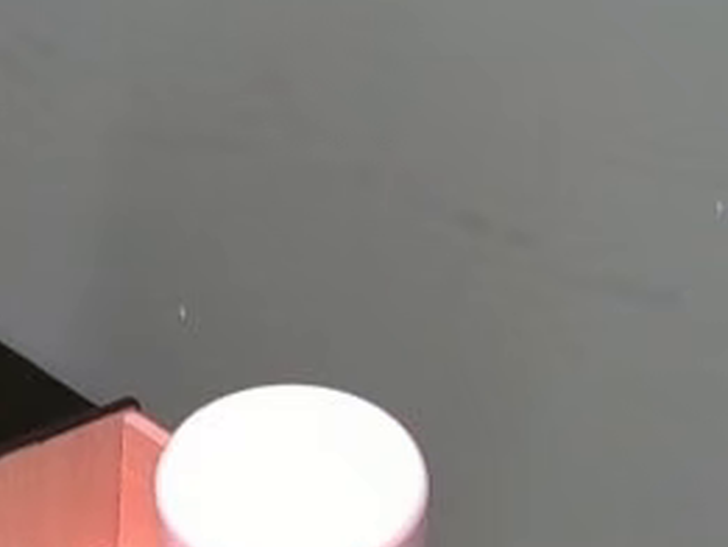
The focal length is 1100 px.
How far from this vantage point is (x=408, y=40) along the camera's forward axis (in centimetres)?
42.2

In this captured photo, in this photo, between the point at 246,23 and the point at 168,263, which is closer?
the point at 246,23

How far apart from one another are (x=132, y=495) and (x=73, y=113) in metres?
0.275

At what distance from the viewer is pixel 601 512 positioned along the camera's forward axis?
16.49 inches

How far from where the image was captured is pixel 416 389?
460 millimetres

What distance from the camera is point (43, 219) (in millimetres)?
601

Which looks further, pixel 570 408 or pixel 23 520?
pixel 570 408

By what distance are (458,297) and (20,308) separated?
1.032ft

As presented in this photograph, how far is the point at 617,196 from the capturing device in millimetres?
385

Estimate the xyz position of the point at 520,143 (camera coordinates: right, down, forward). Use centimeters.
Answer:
(5.5, -4.6, 40.3)

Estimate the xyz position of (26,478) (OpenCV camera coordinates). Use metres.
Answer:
(-0.100, 0.061, 0.315)

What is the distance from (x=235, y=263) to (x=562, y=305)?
6.57 inches

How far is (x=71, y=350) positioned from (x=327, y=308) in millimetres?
203

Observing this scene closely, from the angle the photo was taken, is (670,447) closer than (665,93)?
No

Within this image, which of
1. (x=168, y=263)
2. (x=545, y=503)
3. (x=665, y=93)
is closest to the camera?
(x=665, y=93)

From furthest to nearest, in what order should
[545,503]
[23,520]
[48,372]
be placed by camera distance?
[48,372]
[545,503]
[23,520]

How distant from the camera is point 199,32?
1.608 ft

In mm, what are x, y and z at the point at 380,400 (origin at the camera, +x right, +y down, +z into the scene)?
(6, 55, 475)

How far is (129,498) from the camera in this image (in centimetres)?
34.6

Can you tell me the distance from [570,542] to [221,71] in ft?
0.810

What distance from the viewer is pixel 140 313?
56.6 centimetres

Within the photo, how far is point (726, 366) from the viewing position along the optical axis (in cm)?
37.5

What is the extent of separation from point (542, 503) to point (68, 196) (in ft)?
0.987
